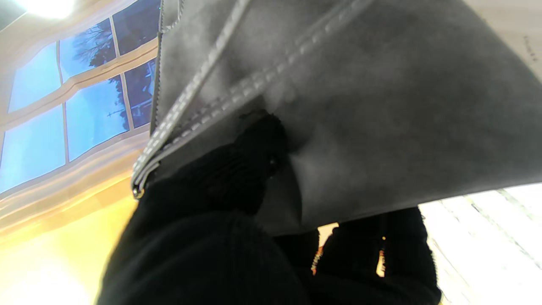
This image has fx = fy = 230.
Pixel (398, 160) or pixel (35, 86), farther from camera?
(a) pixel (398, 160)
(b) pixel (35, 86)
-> b
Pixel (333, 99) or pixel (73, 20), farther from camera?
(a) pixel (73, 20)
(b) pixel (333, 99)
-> a
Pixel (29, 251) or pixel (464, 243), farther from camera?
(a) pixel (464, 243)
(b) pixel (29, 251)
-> b
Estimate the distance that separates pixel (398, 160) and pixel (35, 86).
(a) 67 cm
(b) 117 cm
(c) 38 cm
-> b
